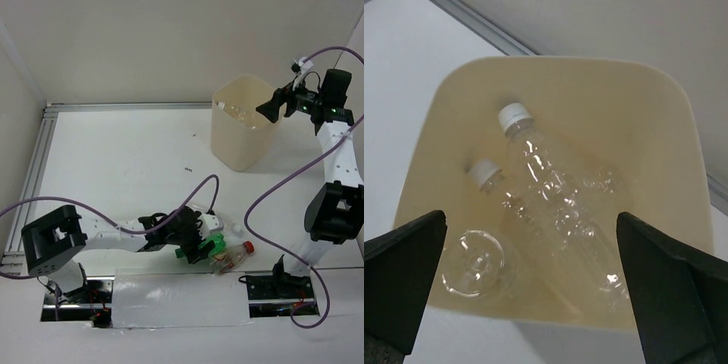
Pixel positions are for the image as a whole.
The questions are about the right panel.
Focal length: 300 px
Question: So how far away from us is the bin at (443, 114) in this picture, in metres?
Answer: 0.243

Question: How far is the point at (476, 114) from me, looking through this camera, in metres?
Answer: 0.282

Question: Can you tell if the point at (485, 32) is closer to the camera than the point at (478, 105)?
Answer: No.

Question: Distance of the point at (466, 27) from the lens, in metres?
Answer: 0.664

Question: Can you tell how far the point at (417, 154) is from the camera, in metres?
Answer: 0.214

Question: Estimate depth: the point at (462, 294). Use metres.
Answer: 0.196

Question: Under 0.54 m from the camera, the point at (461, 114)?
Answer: Yes.

